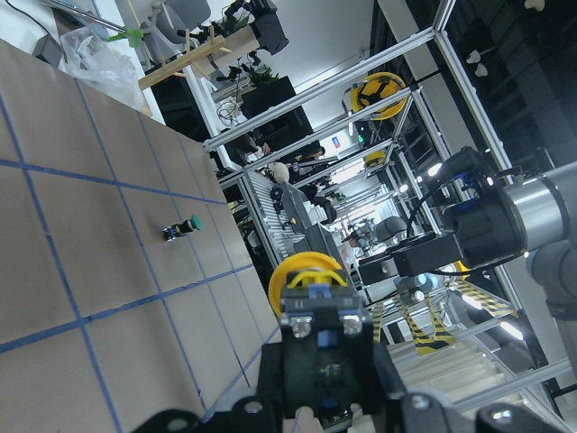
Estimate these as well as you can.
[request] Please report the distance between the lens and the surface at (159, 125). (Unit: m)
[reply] From where the picture was taken, the surface at (159, 125) is about 1.201 m away.
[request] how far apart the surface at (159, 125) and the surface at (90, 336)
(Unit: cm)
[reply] The direct distance between the surface at (159, 125) and the surface at (90, 336) works out to 76.2 cm.
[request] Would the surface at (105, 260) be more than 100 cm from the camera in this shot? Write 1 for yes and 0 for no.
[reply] 0
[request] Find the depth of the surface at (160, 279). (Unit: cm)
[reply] In this image, the depth of the surface at (160, 279) is roughly 83.3 cm.
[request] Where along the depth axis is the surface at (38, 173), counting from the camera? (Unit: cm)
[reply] In this image, the depth of the surface at (38, 173) is roughly 62.1 cm.
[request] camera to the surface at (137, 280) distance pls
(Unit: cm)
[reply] The surface at (137, 280) is at a depth of 75.2 cm.
